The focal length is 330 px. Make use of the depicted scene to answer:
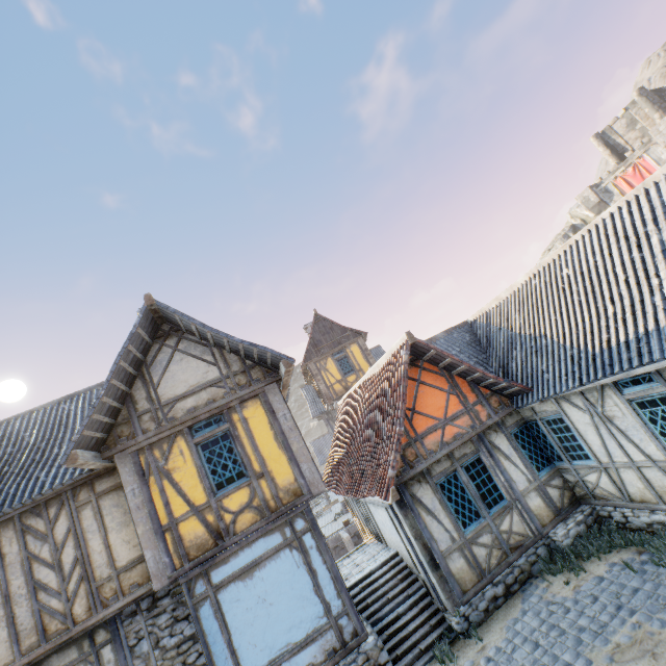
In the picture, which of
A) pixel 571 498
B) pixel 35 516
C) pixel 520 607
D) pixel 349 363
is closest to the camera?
pixel 520 607

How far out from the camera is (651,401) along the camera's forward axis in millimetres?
6504

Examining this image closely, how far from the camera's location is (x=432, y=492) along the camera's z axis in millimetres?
8398

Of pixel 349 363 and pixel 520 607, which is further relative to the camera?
pixel 349 363

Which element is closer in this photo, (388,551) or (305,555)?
(305,555)

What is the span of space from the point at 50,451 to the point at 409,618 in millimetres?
10027

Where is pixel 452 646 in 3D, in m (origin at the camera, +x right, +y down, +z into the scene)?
(2.56, 6.75, 7.16)

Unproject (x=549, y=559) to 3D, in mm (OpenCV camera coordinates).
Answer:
(5253, 5480, 8062)

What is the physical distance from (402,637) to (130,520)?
689 cm

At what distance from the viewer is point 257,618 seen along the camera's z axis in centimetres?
697

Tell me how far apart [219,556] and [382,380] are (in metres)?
5.84

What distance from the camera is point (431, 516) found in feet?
26.8

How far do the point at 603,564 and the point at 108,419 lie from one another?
1131 cm

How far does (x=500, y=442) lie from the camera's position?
9.20 meters

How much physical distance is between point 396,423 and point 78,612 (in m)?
8.09

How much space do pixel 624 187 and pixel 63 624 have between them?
153ft

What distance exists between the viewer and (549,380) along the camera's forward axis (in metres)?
8.17

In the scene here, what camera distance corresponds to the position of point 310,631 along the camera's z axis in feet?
23.1

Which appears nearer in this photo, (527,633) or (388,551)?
(527,633)

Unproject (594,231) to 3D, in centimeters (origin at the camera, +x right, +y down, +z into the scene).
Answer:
(621, -241, 791)

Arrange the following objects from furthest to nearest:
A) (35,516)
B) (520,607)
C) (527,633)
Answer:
(35,516) → (520,607) → (527,633)

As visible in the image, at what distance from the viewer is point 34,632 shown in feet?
22.9

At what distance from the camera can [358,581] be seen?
8977mm
